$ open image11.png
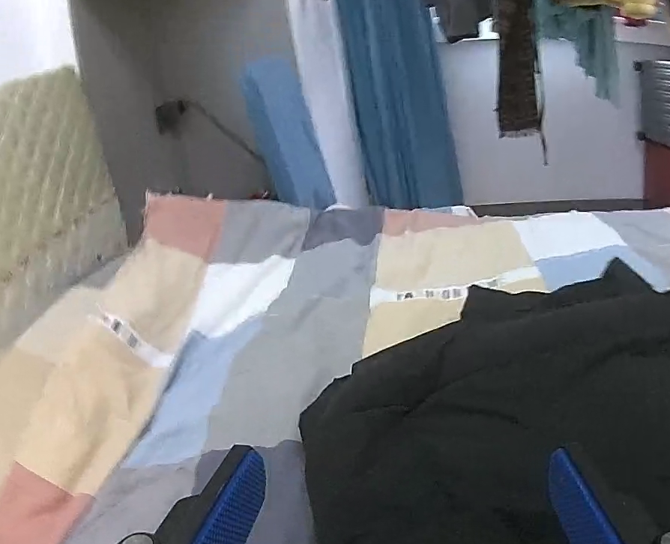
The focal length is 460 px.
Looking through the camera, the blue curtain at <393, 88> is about 1901mm away.
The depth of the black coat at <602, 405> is 219mm.
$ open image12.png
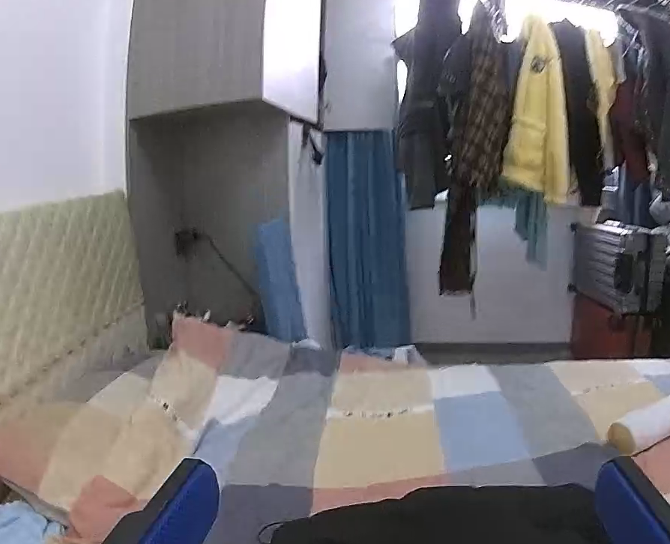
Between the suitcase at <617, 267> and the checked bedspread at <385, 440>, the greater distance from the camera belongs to the suitcase.
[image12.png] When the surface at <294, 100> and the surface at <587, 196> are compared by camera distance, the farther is the surface at <294, 100>.
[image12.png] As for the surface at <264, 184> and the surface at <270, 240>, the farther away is the surface at <264, 184>.
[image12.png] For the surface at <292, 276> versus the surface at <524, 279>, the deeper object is the surface at <524, 279>.
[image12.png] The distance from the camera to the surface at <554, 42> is 1312mm.
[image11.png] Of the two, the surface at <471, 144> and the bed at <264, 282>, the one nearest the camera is the bed at <264, 282>.
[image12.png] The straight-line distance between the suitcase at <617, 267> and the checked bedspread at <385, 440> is 1629mm.
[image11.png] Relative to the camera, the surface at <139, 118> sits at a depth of 1206mm.
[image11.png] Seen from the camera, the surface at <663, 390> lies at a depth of 211mm.
